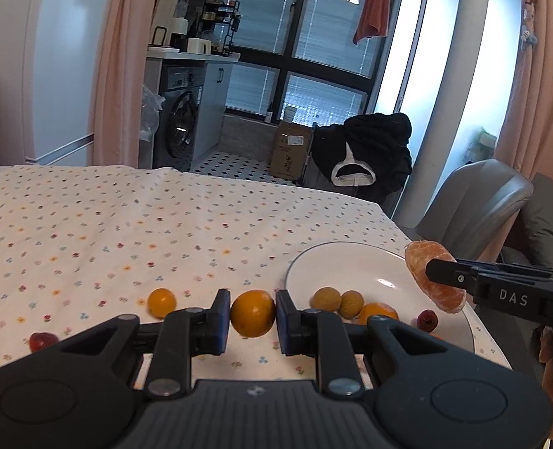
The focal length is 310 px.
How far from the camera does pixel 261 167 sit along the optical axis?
105.58 inches

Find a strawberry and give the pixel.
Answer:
(42, 341)

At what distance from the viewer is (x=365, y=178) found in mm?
1187

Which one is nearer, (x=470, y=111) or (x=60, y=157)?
(x=60, y=157)

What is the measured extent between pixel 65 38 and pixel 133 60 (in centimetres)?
34.9

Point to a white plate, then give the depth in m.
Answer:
(344,256), 0.340 m

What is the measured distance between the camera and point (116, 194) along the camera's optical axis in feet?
1.276

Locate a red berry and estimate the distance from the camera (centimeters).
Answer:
(427, 320), 28.7 centimeters

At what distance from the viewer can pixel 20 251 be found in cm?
24.3

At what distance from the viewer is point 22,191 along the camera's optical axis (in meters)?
0.332

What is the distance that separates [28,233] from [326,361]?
0.361m

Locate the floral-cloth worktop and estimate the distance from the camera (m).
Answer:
[126, 229], 0.328 m

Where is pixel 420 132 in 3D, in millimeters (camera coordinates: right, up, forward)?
(685, 431, 1289)

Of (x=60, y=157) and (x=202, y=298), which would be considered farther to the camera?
(x=60, y=157)

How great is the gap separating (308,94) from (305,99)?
53 mm

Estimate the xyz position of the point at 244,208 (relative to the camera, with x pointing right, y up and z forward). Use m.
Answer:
(-0.047, 0.024, 0.449)

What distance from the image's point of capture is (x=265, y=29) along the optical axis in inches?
93.75

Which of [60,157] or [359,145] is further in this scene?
[359,145]

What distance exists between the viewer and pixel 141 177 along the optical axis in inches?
16.81

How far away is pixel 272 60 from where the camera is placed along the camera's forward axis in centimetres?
248.2

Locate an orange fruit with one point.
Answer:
(377, 312)

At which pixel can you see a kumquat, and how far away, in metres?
[161,302], 0.237 metres

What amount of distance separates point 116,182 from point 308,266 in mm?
318
